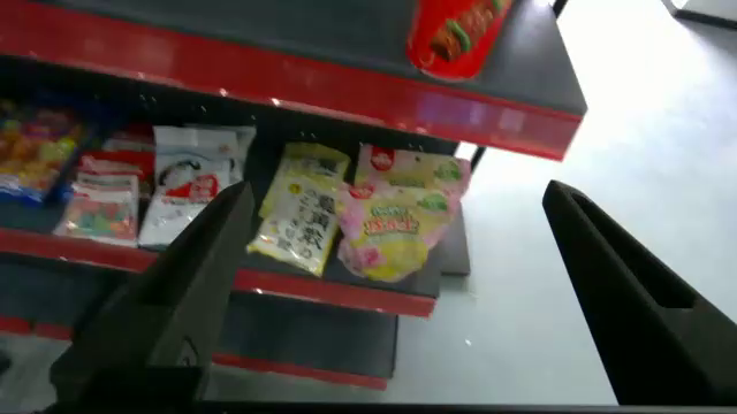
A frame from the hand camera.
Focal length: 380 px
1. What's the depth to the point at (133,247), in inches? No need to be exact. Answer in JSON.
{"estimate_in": 25}
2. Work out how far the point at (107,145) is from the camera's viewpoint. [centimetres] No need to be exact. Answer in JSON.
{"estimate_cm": 71}
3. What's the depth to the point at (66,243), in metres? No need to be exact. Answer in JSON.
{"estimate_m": 0.62}
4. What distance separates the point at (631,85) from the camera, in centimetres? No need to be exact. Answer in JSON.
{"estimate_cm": 206}
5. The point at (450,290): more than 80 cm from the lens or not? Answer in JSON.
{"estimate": true}
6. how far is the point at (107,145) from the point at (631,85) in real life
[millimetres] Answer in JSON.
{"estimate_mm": 2407}
